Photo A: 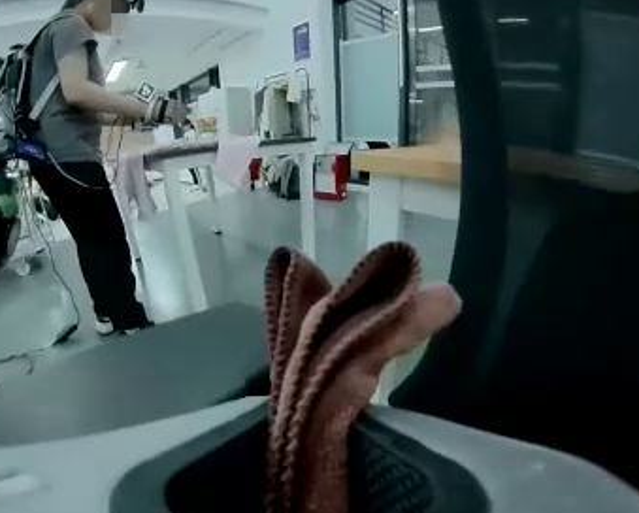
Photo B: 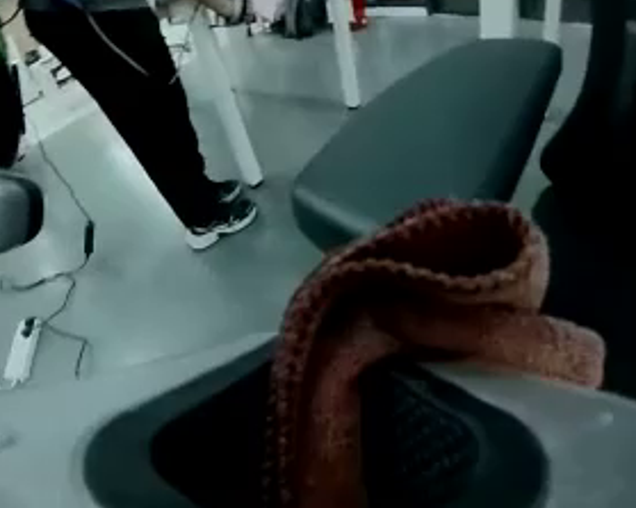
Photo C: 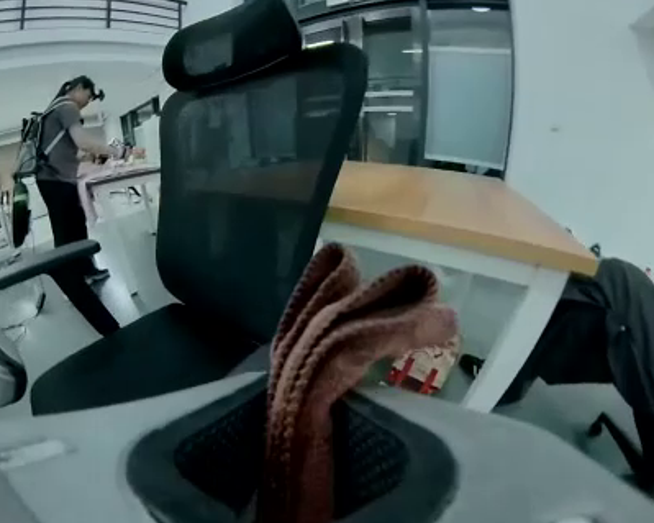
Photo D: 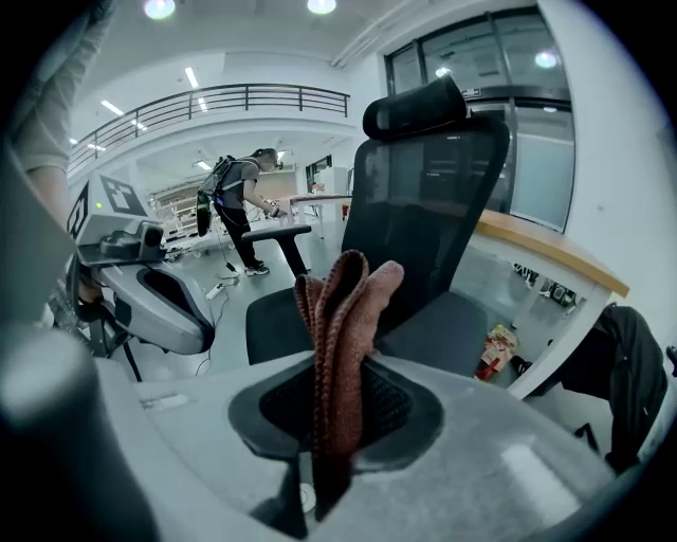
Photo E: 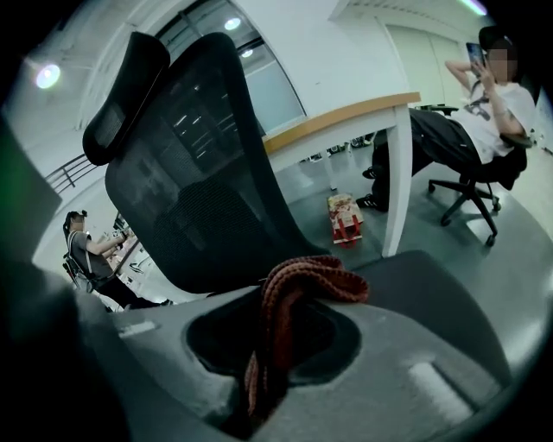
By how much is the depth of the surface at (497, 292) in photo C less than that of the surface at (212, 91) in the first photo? 230 centimetres.
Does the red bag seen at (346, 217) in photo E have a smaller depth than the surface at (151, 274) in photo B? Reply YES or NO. YES.
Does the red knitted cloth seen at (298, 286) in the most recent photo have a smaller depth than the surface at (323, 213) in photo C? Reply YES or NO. YES.
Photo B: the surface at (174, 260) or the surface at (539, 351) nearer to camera The surface at (539, 351).
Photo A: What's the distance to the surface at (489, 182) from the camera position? Around 21 centimetres.
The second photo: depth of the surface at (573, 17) Around 189 centimetres.
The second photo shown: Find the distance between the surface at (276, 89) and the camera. Around 199 centimetres.
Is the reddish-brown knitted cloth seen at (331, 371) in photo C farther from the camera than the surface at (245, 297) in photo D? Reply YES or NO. NO.
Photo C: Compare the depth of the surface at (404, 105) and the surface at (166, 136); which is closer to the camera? The surface at (166, 136).
